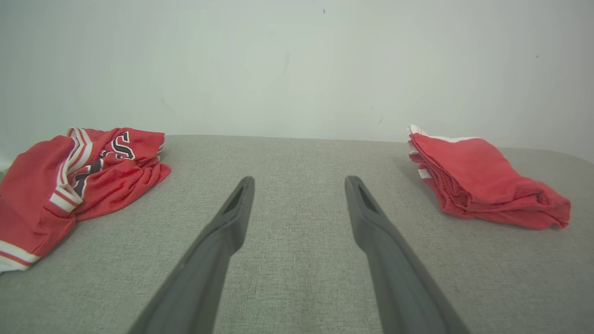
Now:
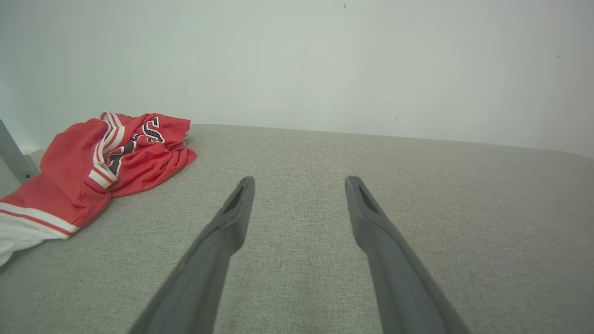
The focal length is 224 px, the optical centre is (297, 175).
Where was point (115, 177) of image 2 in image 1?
[80, 199]
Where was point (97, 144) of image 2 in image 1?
[62, 164]
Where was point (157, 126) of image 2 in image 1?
[127, 141]
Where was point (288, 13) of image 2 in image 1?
[267, 20]
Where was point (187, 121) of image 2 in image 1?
[161, 134]
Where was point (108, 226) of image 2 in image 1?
[71, 254]
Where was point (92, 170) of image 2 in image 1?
[53, 193]
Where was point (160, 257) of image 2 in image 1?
[125, 287]
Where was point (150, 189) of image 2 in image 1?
[119, 209]
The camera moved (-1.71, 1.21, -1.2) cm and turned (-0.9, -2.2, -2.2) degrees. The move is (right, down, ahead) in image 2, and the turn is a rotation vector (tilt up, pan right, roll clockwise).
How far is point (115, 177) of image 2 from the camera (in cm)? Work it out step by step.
Same point in image 1: (80, 199)
Lens distortion: too large to triangulate
Estimated depth: about 26.0 cm
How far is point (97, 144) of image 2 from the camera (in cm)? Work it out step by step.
Same point in image 1: (62, 164)
Lens distortion: too large to triangulate
Estimated depth: about 28.5 cm
